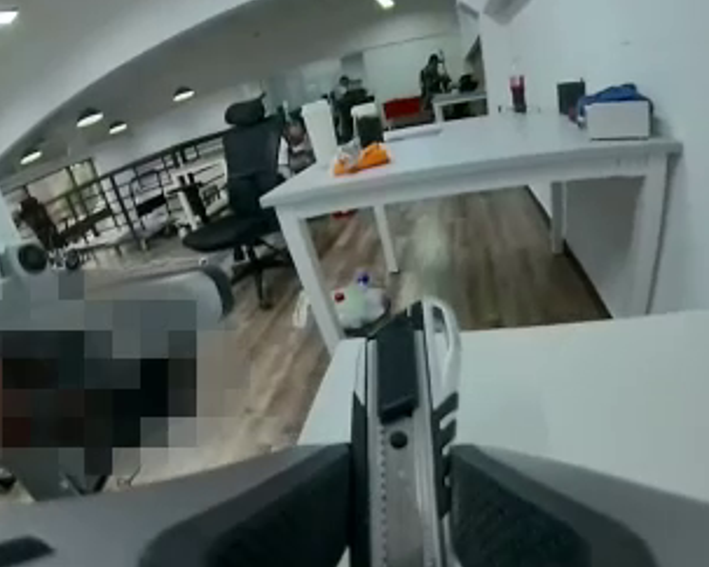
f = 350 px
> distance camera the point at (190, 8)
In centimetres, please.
297.0 cm.
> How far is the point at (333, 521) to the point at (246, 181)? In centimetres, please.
198.4 cm.
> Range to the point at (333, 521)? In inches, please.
3.6 in.
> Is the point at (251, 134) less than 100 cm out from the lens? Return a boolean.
False
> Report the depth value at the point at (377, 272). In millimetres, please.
2090 mm.
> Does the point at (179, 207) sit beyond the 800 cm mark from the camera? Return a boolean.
False
